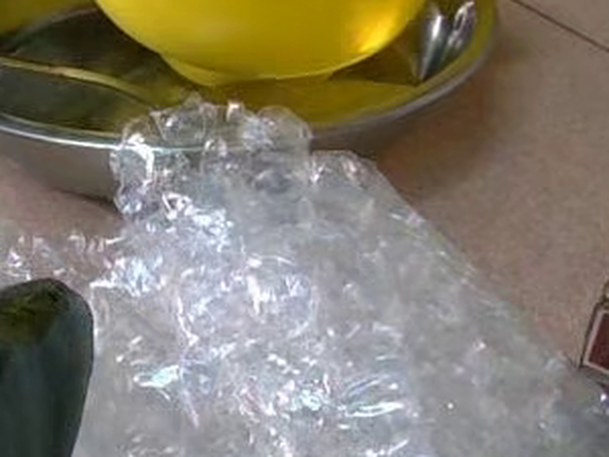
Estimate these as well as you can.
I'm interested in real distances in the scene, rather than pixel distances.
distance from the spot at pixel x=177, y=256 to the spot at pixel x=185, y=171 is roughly 0.7 inches
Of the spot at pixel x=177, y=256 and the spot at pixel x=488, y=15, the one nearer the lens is the spot at pixel x=177, y=256.
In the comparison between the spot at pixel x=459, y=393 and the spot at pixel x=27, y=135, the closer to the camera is the spot at pixel x=459, y=393.
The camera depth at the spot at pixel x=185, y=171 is 5.2 inches.
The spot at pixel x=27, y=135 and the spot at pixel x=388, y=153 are 3.9 inches apart.
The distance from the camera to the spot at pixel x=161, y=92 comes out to 8.9 inches.
